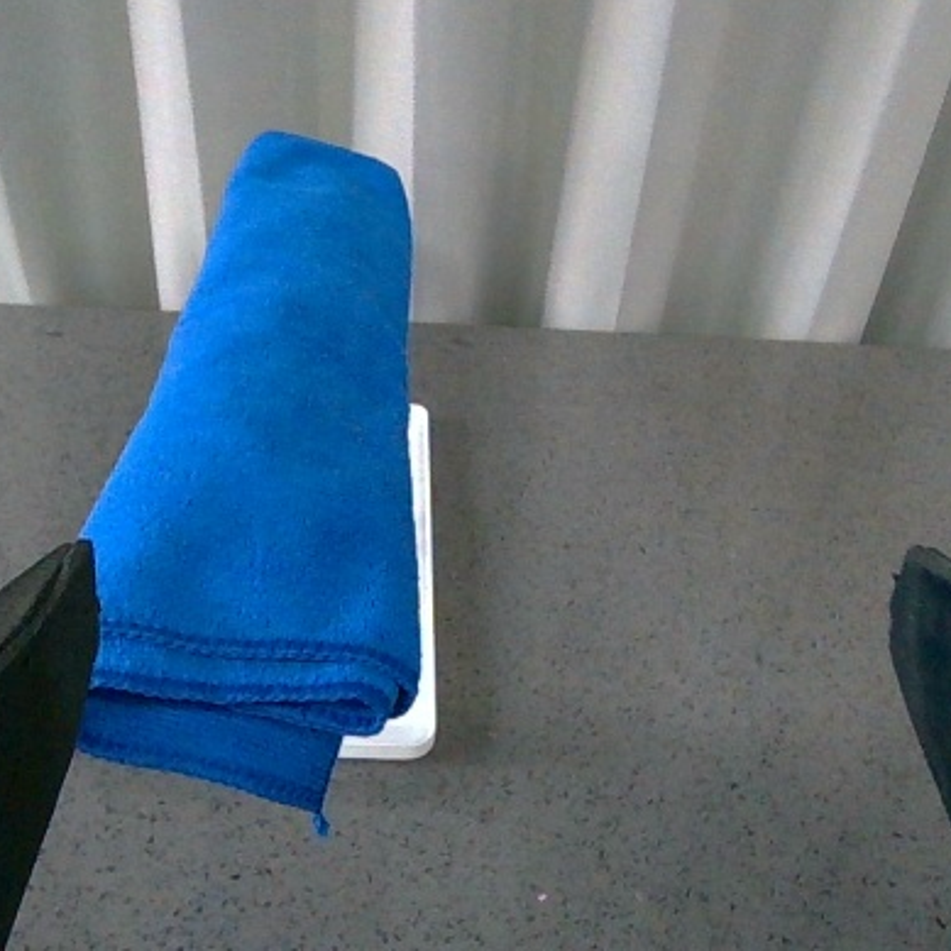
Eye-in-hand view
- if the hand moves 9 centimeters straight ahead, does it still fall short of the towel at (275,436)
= yes
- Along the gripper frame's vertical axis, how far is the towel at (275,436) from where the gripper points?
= 11.1 centimeters down
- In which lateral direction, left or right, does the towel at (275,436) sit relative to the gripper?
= left
